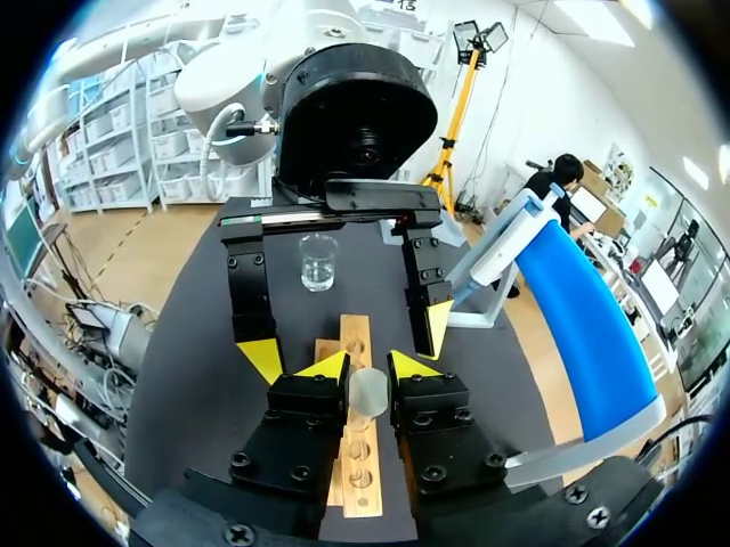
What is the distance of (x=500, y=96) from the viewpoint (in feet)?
5.539

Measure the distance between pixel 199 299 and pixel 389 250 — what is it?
415 mm

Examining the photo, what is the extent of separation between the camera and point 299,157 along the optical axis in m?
0.104

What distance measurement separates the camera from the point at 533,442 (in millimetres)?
245

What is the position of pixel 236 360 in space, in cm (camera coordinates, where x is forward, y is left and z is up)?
(29.8, 19.7, -14.0)

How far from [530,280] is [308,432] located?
24.2 cm

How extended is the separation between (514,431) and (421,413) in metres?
0.360

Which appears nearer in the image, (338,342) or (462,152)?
(338,342)

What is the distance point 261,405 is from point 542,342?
1830 mm

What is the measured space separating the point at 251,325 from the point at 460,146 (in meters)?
2.531

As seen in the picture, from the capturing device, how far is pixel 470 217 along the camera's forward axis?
2.488 meters

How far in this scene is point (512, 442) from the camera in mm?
250

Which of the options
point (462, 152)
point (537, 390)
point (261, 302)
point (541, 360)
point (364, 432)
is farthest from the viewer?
point (462, 152)

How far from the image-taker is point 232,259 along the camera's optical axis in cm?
10.7

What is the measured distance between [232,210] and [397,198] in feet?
1.942

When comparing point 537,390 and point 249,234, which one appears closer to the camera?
point 249,234

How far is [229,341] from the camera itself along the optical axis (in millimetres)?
318

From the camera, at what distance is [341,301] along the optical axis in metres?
0.419

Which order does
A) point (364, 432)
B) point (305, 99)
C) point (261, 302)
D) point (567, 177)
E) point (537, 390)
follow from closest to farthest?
point (305, 99), point (261, 302), point (364, 432), point (537, 390), point (567, 177)

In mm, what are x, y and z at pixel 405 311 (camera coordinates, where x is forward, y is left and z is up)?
(425, -64, -81)

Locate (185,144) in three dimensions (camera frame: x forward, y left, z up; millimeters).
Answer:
(1448, 1629, 1079)

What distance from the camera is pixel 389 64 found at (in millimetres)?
66
